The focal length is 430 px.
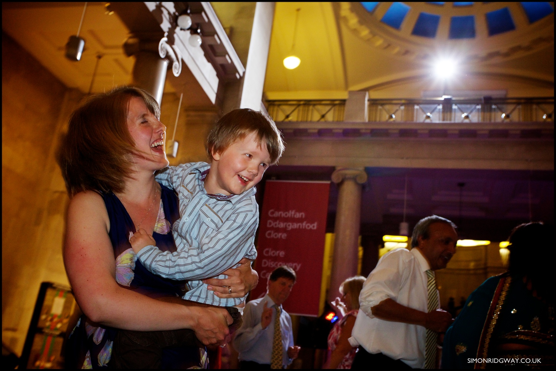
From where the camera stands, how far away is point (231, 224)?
1636 millimetres

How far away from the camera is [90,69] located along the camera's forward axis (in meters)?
10.1

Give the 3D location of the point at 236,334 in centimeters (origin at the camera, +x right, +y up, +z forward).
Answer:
(-47, -171, 489)

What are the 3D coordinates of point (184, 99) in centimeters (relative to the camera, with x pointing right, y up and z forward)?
(-180, 165, 826)

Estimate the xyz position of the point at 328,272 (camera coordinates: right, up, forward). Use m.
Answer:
(2.38, -4.10, 20.12)

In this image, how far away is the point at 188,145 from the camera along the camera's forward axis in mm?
8695

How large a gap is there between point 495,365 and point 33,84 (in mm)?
10901

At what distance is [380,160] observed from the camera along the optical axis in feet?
36.9

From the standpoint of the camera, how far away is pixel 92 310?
51.8 inches

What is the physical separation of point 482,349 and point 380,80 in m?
14.8

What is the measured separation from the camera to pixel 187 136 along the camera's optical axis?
8.66 m

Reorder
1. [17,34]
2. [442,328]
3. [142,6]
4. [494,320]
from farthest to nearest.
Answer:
[17,34] > [142,6] > [442,328] > [494,320]

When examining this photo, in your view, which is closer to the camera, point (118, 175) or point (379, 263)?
point (118, 175)

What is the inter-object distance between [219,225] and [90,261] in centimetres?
50

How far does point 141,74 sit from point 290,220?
4.91 meters

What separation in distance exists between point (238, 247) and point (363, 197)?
42.1 feet

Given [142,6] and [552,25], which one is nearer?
[142,6]

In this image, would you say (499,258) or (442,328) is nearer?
(442,328)

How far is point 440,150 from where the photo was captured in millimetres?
10945

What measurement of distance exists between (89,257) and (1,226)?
9.78m

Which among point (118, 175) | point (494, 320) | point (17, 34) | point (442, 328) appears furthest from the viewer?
point (17, 34)

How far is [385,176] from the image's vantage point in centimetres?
1201

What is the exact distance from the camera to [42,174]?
10539 mm
